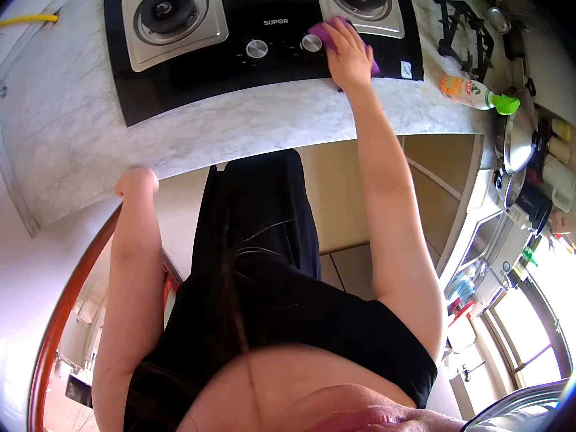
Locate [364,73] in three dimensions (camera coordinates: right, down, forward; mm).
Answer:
(148, -264, 329)

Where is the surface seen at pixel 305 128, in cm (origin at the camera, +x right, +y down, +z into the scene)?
(4.0, -19.0, 45.3)

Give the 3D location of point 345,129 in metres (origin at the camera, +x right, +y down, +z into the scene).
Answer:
(0.135, -0.199, 0.467)

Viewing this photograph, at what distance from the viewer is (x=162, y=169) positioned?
439 millimetres

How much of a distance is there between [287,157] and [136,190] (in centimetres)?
61.6

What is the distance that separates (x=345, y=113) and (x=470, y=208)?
0.738 meters

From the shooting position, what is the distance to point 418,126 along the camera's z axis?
1.583 ft

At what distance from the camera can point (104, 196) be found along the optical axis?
1.463 ft

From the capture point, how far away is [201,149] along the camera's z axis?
0.435m

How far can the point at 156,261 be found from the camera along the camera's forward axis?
11.06 inches

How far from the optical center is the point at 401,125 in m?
0.475

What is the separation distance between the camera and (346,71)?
326 mm

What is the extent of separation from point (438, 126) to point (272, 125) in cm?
48.5

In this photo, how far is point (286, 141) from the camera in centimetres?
45.8

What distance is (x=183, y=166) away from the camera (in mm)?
445
